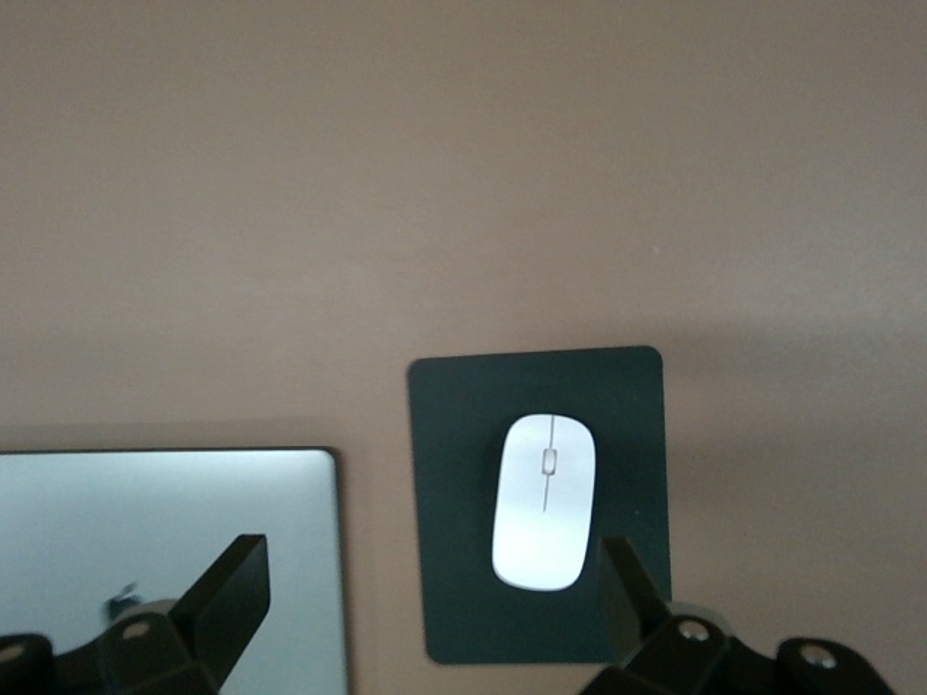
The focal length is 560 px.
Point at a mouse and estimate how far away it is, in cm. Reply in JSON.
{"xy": [542, 520], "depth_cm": 34.5}
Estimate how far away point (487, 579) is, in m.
0.370
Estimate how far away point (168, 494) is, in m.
0.371
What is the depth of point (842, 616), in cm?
35.7
